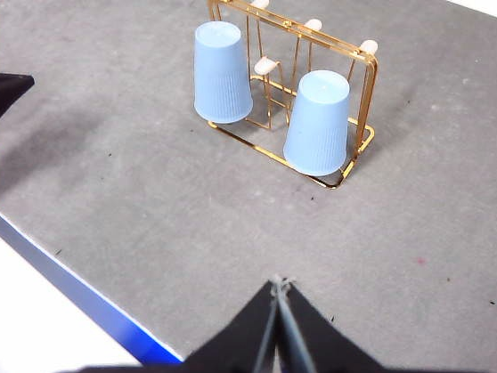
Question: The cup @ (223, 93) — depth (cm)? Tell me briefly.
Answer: About 49.4 cm.

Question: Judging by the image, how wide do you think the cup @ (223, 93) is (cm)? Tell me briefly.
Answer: About 6.3 cm, judging by the image.

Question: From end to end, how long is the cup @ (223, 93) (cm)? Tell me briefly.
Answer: close to 12.0 cm

